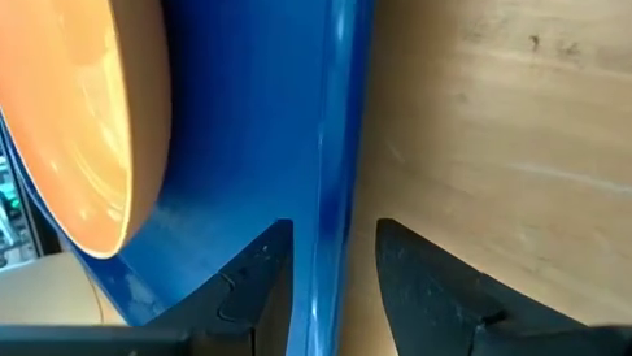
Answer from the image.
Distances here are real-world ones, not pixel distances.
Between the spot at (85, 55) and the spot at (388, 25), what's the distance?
204 millimeters.

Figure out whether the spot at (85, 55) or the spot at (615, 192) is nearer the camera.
The spot at (615, 192).

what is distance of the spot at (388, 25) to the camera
105 millimeters.

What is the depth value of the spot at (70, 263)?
481 millimeters.

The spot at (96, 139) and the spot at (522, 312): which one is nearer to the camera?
The spot at (522, 312).

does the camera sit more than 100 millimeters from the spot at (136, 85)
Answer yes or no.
Yes.

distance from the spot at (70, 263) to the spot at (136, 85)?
426 millimeters.

